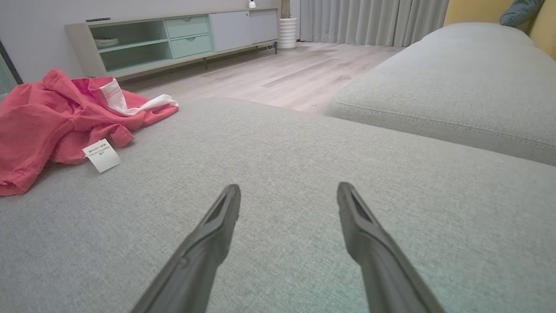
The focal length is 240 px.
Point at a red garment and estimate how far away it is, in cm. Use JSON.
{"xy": [55, 117], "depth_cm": 26.5}
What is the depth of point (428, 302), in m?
0.056
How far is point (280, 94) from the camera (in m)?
1.655
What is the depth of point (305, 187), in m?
0.209
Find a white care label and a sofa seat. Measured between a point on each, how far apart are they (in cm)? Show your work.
White care label: at (101, 153), depth ≈ 25.8 cm
Sofa seat: at (472, 90), depth ≈ 46.6 cm
Difference across the image ≈ 58.8 cm
Depth difference = 46.6 - 25.8 = 20.8 cm
Total distance = √(difference across the image² + depth difference²) = √(58.8² + 20.8²) = 62.4 cm
